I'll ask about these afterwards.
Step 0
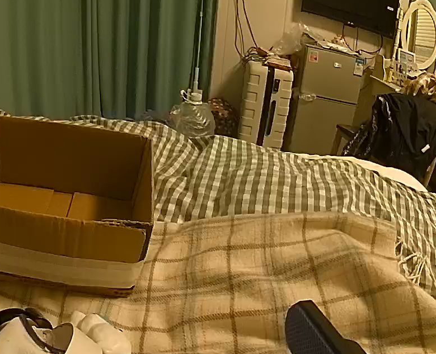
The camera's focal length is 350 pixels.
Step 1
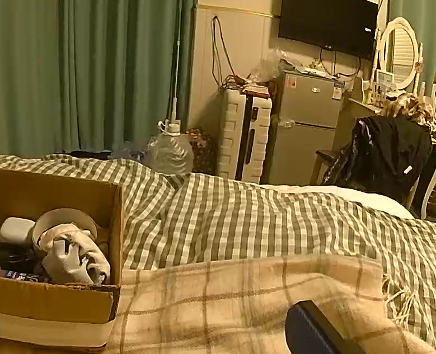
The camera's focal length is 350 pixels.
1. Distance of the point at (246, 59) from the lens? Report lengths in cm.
Around 226 cm.
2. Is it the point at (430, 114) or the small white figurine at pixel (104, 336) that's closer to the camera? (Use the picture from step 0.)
The small white figurine at pixel (104, 336).
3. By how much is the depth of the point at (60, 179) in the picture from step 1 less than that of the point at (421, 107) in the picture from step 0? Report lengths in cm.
90 cm.
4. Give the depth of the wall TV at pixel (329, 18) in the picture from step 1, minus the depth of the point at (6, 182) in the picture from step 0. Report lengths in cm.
168 cm.
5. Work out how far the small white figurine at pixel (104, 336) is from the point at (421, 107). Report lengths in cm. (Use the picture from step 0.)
Around 150 cm.
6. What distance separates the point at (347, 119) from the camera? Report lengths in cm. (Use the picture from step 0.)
Around 207 cm.
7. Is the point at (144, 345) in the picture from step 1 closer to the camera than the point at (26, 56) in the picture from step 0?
Yes.
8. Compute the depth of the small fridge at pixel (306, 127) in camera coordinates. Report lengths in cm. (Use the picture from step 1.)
Around 206 cm.
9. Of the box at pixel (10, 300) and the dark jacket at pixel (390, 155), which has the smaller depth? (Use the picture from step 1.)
The box.
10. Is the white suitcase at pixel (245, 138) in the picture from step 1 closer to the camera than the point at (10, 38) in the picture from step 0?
No.
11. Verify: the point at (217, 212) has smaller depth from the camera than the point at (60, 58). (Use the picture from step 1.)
Yes.
